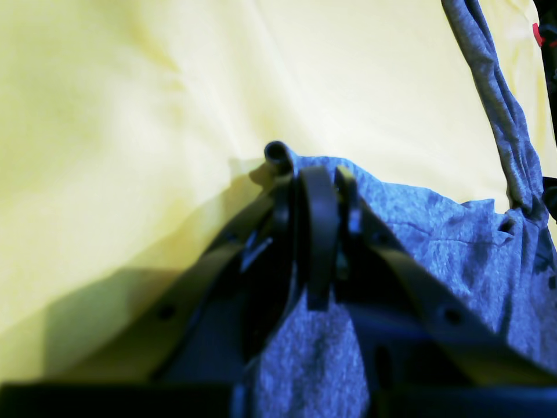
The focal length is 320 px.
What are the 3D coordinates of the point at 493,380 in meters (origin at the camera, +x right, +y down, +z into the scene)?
(0.035, 0.028, 0.046)

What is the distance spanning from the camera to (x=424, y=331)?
2.32 inches

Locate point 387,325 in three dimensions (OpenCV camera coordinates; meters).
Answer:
(0.027, 0.029, 0.075)

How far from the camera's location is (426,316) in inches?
2.36

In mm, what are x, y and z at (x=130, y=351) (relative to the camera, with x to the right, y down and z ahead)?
(-25, 25, 58)

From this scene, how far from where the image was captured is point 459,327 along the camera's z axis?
5.8 centimetres

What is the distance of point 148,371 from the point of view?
0.176 ft

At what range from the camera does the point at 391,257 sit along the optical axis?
0.08 meters

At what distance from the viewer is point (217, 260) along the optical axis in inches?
3.22

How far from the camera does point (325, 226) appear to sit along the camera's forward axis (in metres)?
0.10

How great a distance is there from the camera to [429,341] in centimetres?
5.7

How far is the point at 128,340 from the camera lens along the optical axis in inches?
2.38
